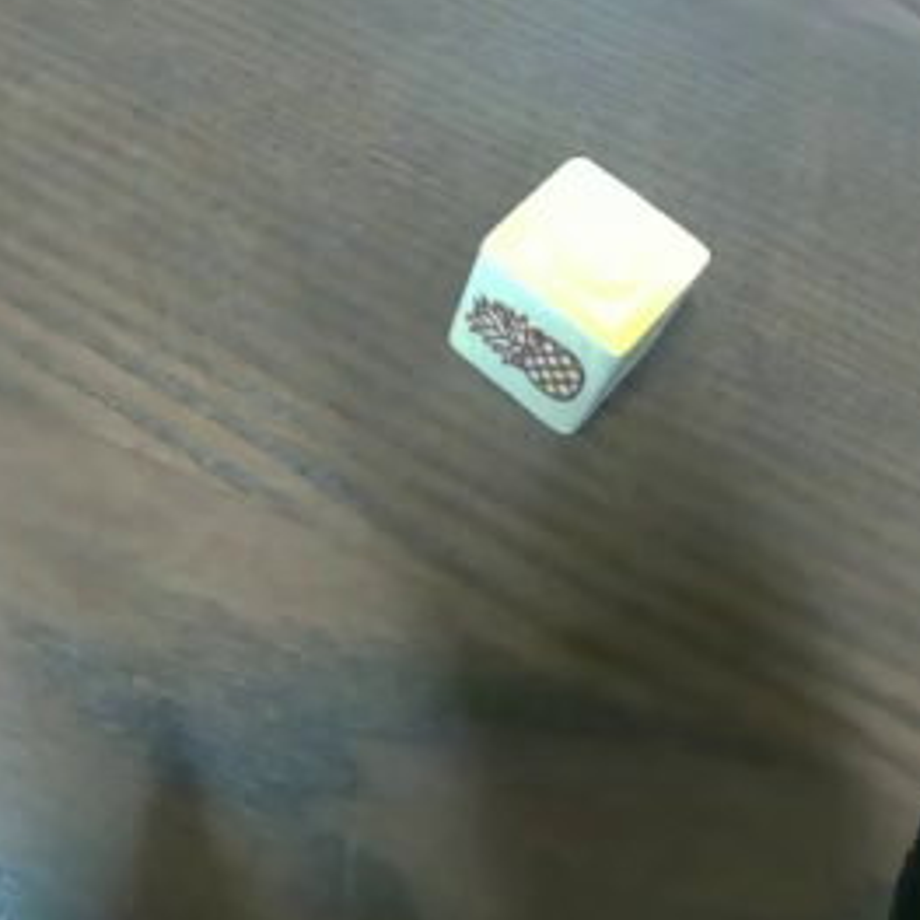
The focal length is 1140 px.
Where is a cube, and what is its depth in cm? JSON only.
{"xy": [585, 271], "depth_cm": 18.3}
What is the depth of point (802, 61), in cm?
25.7
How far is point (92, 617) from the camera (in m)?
0.18
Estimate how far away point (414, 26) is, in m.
0.24
